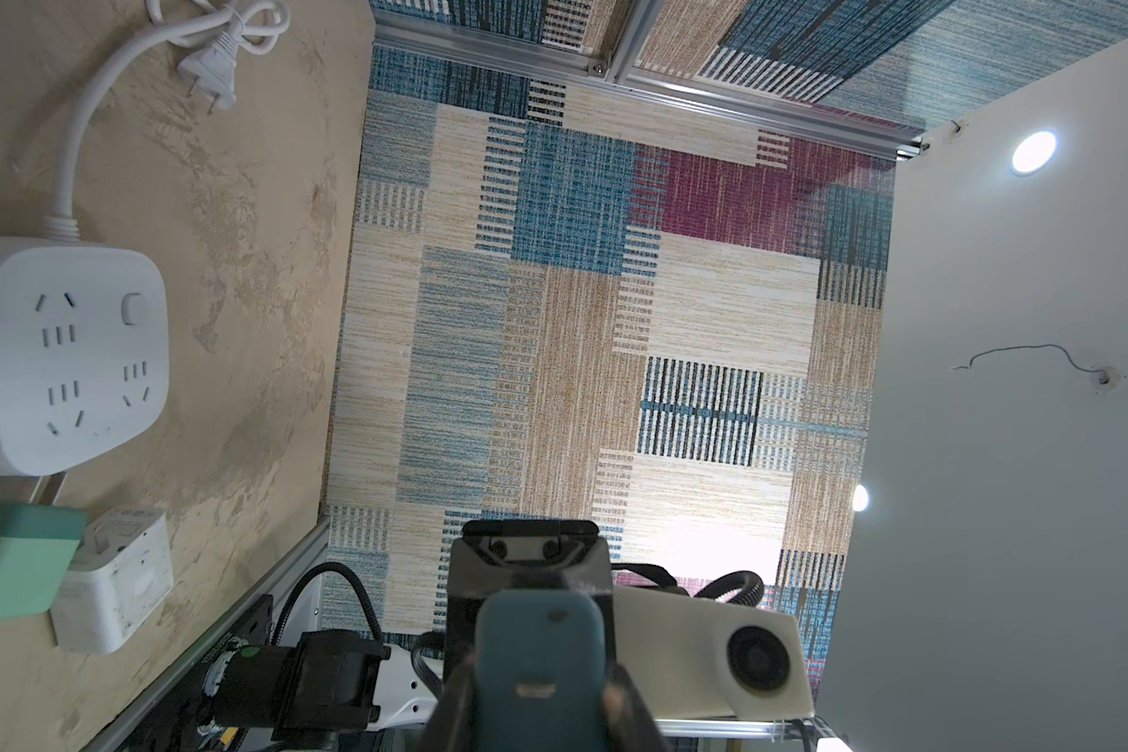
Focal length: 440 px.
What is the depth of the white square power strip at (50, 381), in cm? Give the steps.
Physical span: about 9.8 cm
Opposite edges: (50, 242), (50, 473)
Span in the image = 473 - 242 = 231 px
Depth = focal length * physical span / span in the image = 440 * 9.8 / 231 = 18.7 cm
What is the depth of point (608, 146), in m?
0.75
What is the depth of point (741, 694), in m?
0.17
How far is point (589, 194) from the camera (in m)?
0.75
